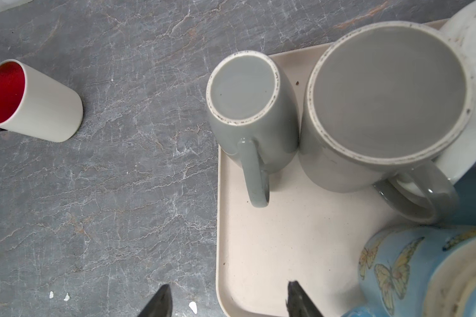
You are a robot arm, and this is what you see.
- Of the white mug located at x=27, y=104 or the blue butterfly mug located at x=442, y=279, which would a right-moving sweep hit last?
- The blue butterfly mug.
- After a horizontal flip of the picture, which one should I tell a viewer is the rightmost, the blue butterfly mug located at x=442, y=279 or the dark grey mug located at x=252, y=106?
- The dark grey mug.
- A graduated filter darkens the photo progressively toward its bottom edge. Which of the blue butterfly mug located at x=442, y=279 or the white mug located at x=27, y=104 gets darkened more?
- The blue butterfly mug.
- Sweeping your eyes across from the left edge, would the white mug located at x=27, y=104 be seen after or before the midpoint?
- Before.
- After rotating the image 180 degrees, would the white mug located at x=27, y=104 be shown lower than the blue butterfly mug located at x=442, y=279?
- Yes.
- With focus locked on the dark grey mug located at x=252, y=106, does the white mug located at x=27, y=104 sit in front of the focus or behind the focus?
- Behind the focus.
